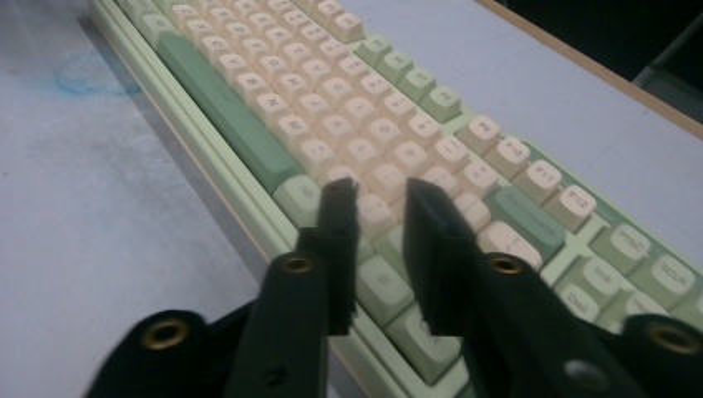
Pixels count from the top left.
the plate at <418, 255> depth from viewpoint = Can't see any plate
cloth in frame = No
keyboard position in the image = <373, 125>
